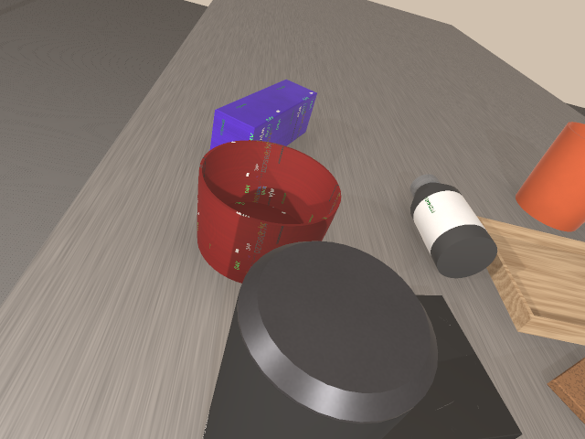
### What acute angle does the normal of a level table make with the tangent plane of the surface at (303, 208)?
4 deg

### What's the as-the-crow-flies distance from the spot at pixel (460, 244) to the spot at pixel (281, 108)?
21 cm

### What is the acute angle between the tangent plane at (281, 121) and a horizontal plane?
90 deg

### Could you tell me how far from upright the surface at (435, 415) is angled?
90 deg

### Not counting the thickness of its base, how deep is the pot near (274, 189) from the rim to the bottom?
6 cm

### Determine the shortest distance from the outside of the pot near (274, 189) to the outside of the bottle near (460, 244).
10 cm

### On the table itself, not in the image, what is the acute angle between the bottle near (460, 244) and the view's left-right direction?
86 deg

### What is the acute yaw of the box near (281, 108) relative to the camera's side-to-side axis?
63 deg

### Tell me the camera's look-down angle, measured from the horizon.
38 deg

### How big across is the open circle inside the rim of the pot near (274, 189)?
10 cm

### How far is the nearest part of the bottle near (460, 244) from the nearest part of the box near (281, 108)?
14 cm

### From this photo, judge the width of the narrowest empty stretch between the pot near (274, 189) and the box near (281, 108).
4 cm

